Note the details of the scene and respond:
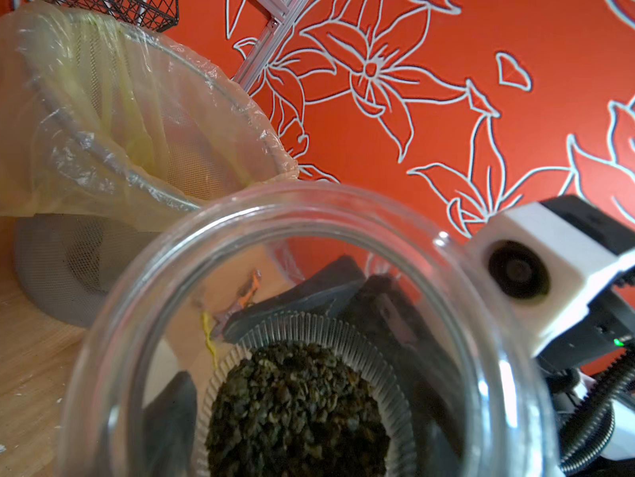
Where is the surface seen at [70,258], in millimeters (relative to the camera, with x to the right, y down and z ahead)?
(-328, 25, 337)

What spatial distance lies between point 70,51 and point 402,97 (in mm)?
565

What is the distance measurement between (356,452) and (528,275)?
3.42 inches

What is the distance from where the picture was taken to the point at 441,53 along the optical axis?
54.7cm

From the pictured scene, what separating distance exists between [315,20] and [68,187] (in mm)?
657

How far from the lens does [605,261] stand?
9.5cm

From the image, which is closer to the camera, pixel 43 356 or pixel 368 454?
pixel 368 454

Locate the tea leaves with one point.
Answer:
[297,412]

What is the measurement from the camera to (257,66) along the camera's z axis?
0.691m

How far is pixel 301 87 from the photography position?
2.208 feet

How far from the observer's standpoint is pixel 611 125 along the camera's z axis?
482mm

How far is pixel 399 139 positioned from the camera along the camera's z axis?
613mm

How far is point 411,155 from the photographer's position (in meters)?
0.611

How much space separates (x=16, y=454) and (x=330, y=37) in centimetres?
80.9

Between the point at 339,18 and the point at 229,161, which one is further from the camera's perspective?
the point at 339,18

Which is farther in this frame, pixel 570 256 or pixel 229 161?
pixel 229 161

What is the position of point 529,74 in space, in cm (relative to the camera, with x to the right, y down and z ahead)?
(38.9, -28.5, 50.6)

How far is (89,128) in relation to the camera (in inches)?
6.90
